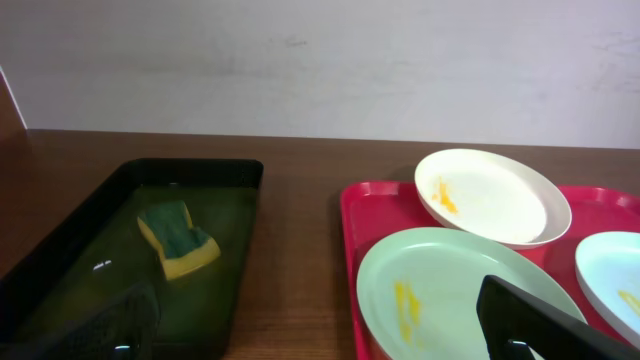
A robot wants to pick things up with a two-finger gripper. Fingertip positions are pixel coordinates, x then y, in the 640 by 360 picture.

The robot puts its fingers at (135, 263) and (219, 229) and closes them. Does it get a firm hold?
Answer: Yes

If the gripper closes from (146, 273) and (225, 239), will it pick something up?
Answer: Yes

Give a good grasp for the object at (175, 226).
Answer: [[141, 257], [209, 228]]

